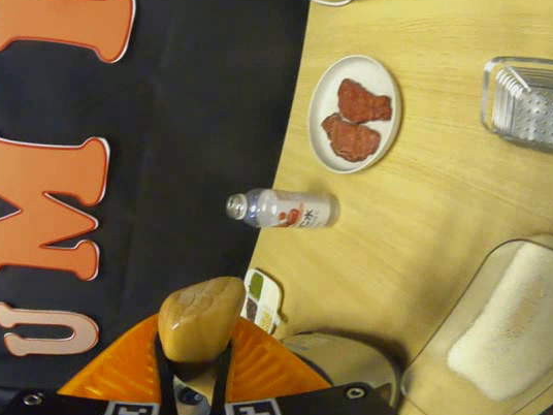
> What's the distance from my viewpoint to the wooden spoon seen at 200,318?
0.099 meters
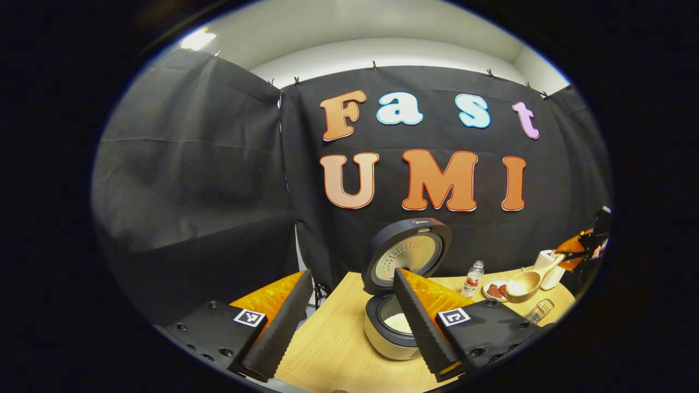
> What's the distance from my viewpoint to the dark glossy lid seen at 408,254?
0.371 meters
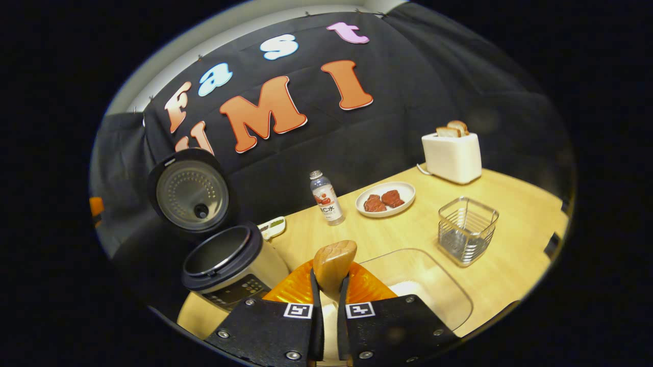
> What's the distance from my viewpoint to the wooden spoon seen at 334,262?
0.091 meters
